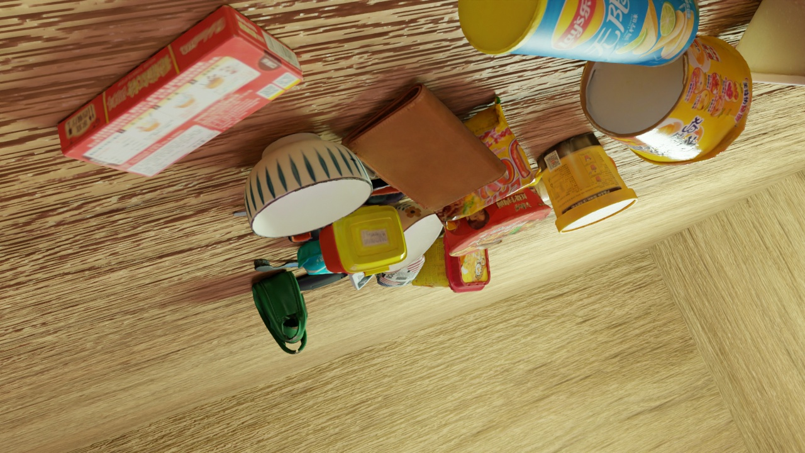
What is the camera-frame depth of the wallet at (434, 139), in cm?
56.1
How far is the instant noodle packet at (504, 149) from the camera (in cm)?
62.7
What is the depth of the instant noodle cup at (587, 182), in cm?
84.5
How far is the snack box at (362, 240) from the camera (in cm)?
71.1
